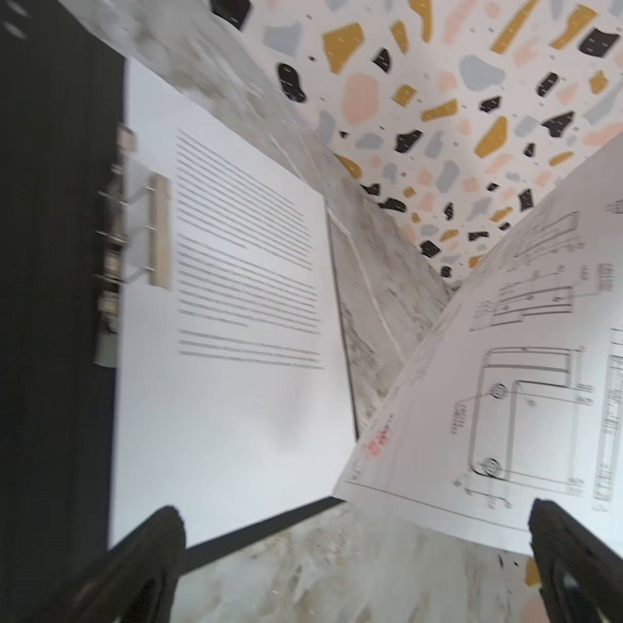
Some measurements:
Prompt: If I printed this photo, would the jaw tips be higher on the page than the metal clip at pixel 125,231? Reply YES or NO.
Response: NO.

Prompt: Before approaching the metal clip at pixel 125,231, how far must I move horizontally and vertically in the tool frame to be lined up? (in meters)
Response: Left 0.132 m, up 0.043 m.

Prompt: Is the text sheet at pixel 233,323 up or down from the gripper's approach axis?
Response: Down.

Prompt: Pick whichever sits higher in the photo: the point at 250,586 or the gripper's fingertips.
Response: The gripper's fingertips.

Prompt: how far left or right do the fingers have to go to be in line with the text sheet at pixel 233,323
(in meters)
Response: Left 0.086 m.

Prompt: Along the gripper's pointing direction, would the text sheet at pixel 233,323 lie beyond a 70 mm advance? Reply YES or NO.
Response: YES.

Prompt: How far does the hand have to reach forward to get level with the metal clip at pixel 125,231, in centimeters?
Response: About 14.5 cm.

